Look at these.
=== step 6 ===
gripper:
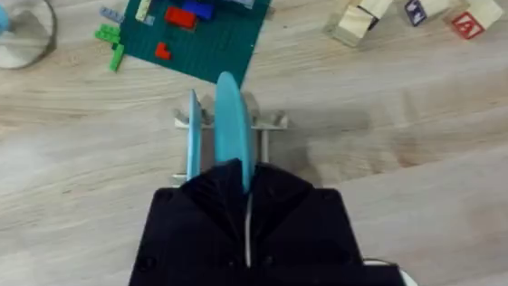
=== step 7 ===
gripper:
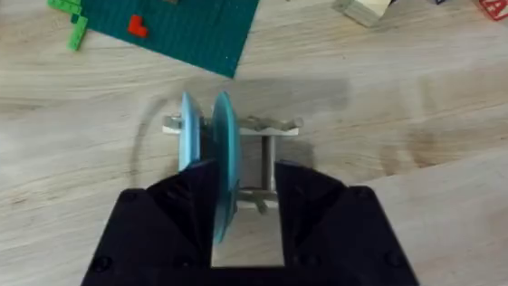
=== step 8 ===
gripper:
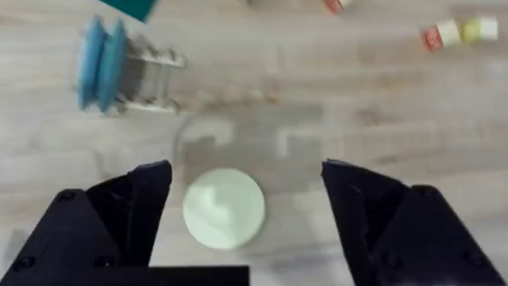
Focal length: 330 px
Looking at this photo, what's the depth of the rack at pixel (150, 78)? 45.9 centimeters
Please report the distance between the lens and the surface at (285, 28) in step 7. 32.9 centimeters
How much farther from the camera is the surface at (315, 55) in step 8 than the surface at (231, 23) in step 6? 10.5 centimeters
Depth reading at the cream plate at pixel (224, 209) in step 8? 46.8 centimeters
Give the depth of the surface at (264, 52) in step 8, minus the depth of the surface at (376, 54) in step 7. 14.8 centimeters
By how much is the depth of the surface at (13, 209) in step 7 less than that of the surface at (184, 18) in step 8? 16.9 centimeters
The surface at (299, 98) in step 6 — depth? 39.1 centimeters
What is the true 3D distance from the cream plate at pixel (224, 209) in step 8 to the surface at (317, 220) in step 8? 14.2 centimeters
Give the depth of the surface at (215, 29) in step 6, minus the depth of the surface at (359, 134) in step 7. 5.8 centimeters
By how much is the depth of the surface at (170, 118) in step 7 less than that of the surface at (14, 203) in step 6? 6.5 centimeters
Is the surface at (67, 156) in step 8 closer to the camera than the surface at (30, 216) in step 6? no
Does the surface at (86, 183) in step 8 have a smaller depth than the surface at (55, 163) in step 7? no
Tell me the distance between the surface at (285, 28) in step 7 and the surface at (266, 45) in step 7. 2.6 centimeters
